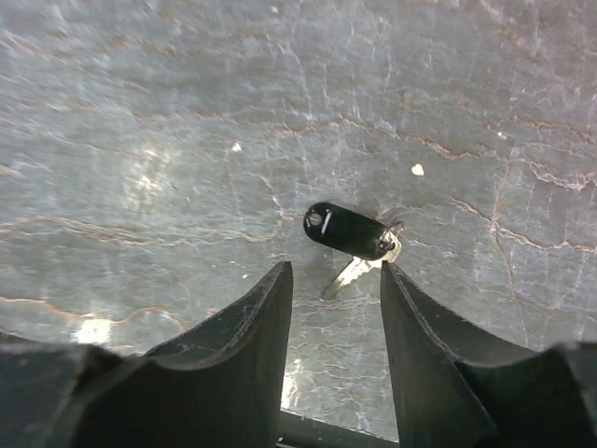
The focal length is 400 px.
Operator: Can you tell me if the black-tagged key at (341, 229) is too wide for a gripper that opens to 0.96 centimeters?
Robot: Yes.
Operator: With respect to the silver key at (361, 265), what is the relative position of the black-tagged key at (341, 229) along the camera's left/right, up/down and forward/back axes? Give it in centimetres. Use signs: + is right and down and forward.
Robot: (-1.1, -2.0, -0.6)
